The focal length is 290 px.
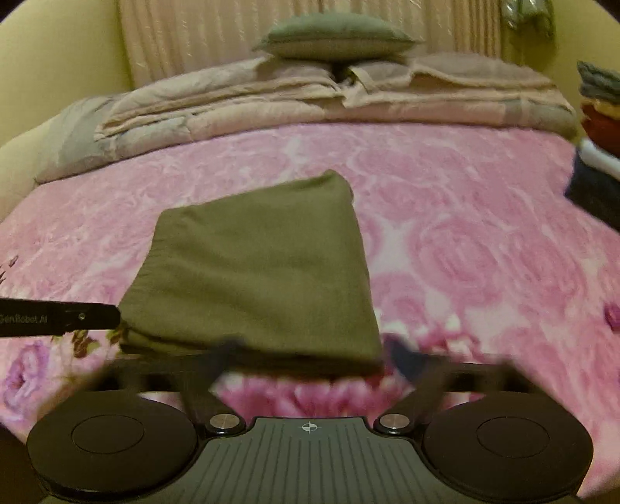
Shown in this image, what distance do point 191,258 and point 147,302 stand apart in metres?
0.054

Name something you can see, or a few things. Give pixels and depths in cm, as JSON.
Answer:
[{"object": "grey pillow", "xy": [337, 37], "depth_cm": 53.5}, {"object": "olive-green garment", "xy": [255, 267], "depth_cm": 22.0}]

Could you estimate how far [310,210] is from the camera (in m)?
0.254

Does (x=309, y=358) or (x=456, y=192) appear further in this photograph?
(x=456, y=192)

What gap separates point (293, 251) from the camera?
0.226m

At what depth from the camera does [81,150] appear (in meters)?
0.674

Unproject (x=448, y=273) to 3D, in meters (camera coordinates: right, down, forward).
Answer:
(0.128, 0.004, 0.247)

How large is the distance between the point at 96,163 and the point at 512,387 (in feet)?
3.410

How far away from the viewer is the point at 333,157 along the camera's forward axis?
480 millimetres

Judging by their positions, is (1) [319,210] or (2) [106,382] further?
(1) [319,210]

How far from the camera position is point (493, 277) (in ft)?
0.774

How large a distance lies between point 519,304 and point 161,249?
0.331 m

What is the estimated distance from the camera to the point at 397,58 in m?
0.572

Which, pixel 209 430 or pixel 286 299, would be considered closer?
pixel 209 430

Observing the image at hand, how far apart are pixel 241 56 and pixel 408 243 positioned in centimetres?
183.0

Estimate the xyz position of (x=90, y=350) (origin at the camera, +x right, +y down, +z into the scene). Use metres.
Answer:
(-0.214, 0.079, 0.215)

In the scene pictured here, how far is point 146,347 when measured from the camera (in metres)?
0.195

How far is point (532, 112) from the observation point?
54.7cm
